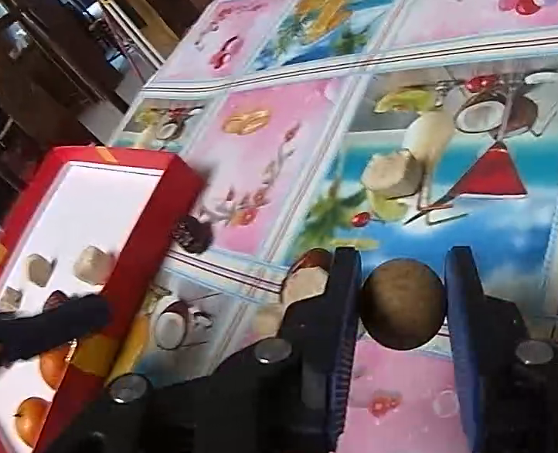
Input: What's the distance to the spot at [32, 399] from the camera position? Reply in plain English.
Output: Estimated at 26.6 cm.
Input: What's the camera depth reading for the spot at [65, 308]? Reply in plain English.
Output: Depth: 19.9 cm.
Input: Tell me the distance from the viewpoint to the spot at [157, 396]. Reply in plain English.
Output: Its depth is about 8.3 cm.
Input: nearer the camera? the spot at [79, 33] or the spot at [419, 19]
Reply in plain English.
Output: The spot at [419, 19], it seems.
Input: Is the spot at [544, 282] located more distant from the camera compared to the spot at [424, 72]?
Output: no
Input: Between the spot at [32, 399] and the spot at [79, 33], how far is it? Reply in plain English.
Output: Looks like 376.4 cm.
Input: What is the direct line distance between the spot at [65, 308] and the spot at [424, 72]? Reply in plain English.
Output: Approximately 21.9 cm.
